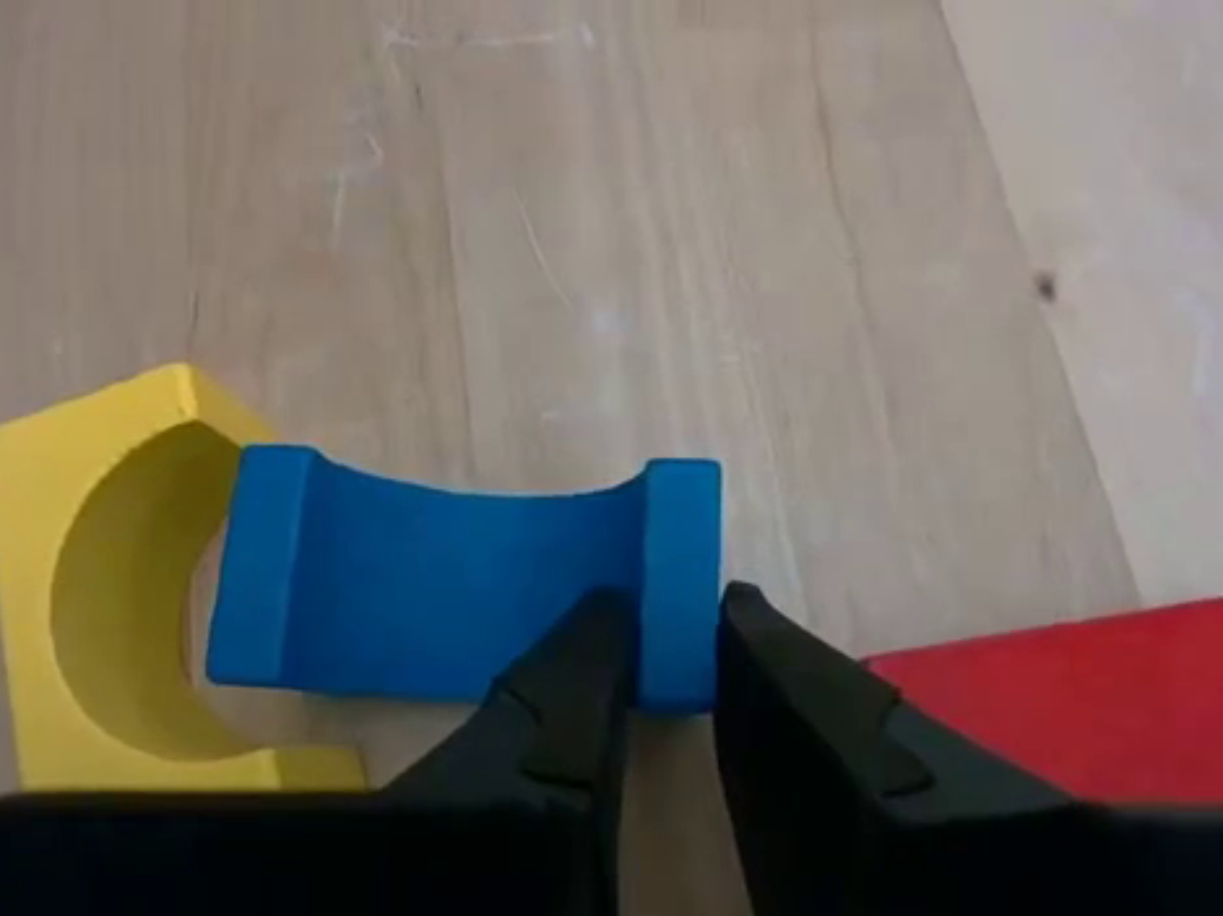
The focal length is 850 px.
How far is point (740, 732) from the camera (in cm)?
8.8
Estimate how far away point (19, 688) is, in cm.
9.8
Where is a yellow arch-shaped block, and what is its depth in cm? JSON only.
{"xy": [102, 599], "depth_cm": 11.0}
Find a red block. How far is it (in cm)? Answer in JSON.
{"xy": [1088, 703], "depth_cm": 11.4}
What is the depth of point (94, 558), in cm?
10.8
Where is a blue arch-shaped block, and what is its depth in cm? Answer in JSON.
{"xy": [451, 586], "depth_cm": 11.6}
